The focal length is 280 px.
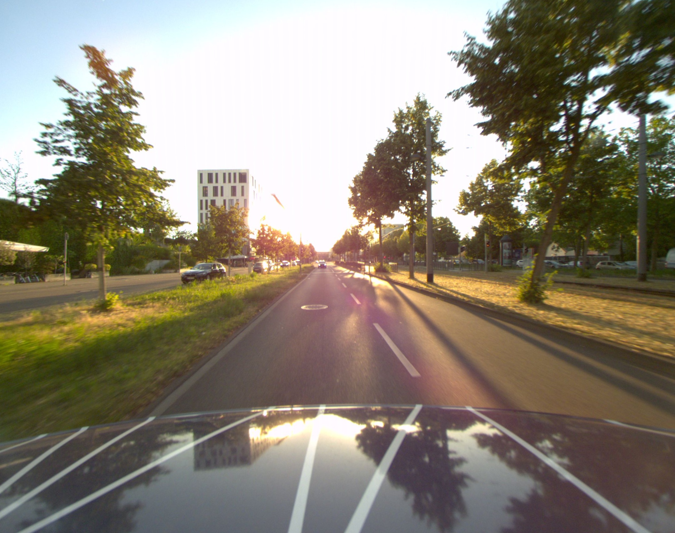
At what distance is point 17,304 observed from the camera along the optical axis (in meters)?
10.5

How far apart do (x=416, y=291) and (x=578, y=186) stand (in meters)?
13.1

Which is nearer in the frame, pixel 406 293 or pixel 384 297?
pixel 384 297

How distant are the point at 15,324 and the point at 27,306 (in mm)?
5162

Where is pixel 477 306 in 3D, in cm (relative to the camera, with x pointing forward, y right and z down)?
(847, 402, 117)

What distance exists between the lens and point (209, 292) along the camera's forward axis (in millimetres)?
11939

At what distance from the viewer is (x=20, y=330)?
231 inches

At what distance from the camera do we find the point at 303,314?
8720 mm

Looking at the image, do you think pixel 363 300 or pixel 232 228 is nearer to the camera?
pixel 363 300

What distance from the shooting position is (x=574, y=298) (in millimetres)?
10237

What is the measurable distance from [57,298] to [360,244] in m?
39.9

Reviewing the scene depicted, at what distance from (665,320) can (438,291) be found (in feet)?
20.9

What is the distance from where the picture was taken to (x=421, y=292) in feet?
41.2

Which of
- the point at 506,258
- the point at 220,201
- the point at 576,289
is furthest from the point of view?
the point at 220,201

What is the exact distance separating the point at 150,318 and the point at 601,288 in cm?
1900

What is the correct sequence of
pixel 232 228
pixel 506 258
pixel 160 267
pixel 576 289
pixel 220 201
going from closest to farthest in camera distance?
pixel 576 289 < pixel 232 228 < pixel 160 267 < pixel 506 258 < pixel 220 201

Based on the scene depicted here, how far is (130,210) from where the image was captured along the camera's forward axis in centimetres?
741

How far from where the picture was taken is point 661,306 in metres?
8.75

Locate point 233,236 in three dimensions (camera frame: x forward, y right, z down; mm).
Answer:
(16906, -6350, -1823)

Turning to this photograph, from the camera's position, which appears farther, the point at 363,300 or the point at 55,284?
the point at 55,284

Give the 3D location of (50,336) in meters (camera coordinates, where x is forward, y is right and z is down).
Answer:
(5.55, -5.91, 1.43)

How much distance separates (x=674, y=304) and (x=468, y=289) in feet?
19.4

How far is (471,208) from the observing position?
29012 mm
